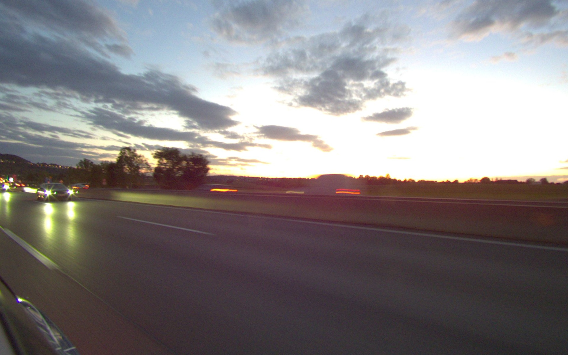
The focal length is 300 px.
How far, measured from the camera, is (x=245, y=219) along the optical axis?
11.4 metres

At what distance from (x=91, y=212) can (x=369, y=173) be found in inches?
738

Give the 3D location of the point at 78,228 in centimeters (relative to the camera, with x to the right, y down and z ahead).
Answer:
(-653, 165, 959)

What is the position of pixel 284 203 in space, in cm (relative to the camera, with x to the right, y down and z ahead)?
(20, 108, 1225)

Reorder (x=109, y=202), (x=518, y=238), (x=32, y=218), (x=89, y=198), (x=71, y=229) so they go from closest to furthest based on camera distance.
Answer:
(x=518, y=238)
(x=71, y=229)
(x=32, y=218)
(x=109, y=202)
(x=89, y=198)

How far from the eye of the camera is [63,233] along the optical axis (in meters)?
8.61

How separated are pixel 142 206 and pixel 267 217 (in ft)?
33.7

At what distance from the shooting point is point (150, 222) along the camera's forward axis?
437 inches

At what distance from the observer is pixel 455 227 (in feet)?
26.2

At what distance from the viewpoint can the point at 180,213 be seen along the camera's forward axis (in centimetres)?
1412

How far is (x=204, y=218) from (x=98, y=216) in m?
5.30

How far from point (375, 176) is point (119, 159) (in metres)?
71.5

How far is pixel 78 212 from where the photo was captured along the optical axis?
14.9m

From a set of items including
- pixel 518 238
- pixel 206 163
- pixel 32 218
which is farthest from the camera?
pixel 206 163

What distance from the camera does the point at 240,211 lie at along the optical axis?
45.0ft

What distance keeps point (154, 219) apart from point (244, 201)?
3969 millimetres

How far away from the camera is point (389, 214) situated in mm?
9357

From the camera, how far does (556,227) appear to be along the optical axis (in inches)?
267

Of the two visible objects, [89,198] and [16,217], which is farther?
[89,198]

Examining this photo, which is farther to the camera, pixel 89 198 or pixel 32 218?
pixel 89 198

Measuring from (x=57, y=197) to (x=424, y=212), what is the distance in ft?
97.9

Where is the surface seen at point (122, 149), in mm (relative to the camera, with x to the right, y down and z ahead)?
(-40274, -6625, 75597)

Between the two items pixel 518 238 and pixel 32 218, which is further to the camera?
pixel 32 218
